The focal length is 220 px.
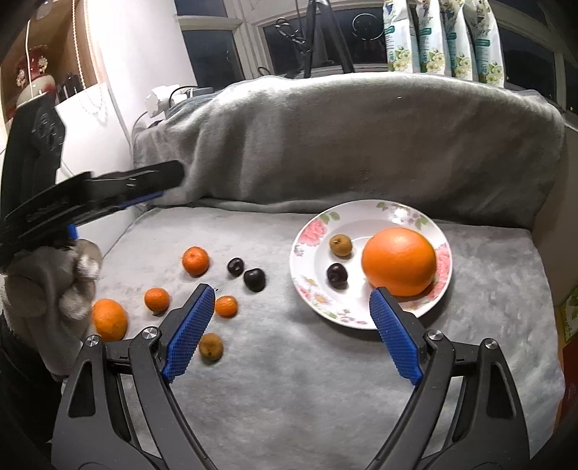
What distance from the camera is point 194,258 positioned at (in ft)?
0.931

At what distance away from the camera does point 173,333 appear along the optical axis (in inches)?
2.73

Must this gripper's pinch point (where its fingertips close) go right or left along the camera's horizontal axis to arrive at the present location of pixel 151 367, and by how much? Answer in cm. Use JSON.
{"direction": "left", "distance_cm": 4.5}

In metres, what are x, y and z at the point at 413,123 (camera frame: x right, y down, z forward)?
(0.141, -0.120, 0.207)

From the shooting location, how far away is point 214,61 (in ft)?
2.409

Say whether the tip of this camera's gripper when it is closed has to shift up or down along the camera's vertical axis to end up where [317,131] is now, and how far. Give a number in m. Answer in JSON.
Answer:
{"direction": "up", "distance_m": 0.157}

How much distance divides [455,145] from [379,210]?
13.4cm

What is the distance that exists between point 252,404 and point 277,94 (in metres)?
0.342

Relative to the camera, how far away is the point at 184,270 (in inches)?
12.06

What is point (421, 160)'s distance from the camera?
233mm

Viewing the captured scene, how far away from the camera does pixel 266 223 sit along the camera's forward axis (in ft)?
1.145

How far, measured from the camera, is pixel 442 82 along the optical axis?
164 mm

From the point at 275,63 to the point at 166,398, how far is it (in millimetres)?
1219

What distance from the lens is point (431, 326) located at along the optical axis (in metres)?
0.167

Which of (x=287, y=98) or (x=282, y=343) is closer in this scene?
(x=282, y=343)

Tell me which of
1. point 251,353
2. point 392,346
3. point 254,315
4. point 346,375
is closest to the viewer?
point 392,346

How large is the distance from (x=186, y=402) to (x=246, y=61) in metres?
1.180

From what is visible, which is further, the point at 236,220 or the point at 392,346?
the point at 236,220

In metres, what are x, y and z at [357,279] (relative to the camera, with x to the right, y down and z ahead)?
(0.073, 0.056, 0.232)

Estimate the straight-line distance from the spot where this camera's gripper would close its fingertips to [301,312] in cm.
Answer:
10.3

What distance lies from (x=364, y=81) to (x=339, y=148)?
0.094m

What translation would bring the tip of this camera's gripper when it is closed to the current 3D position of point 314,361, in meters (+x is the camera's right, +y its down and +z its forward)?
(0.020, 0.083, 0.045)

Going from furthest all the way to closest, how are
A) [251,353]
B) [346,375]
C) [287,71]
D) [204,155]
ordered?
1. [287,71]
2. [204,155]
3. [251,353]
4. [346,375]

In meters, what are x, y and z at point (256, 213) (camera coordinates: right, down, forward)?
(-0.058, -0.026, 0.380)

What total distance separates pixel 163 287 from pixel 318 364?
0.812 feet

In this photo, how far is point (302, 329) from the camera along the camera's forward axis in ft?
0.664

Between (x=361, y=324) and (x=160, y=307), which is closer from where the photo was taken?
(x=361, y=324)
